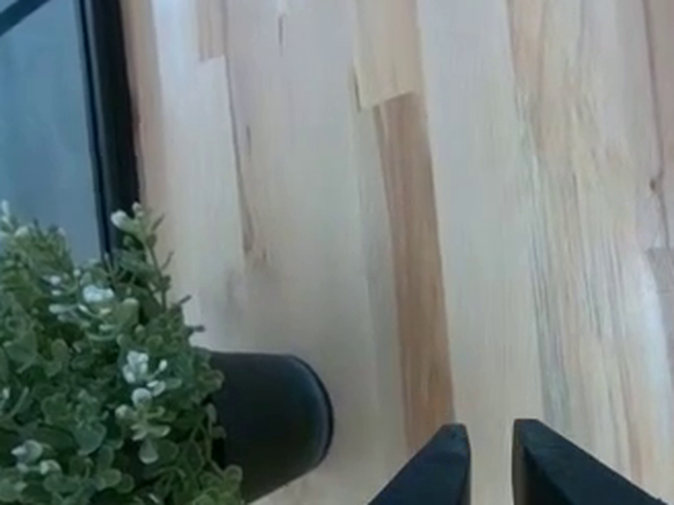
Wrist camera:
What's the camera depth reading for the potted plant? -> Roughly 20.7 centimetres
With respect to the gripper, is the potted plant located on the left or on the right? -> Left
